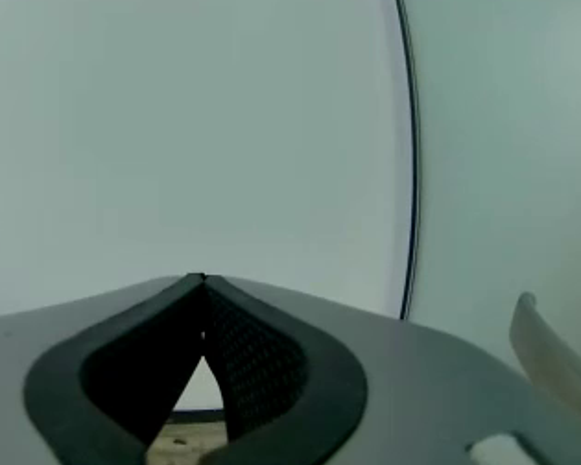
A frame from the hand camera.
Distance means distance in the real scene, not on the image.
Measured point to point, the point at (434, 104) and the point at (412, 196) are 24 centimeters apart.
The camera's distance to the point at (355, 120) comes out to 75 centimeters.
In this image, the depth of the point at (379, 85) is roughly 72 centimeters.
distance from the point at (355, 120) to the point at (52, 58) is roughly 83 centimeters
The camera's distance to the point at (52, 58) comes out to 41 centimeters.
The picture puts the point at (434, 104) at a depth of 62 centimeters.
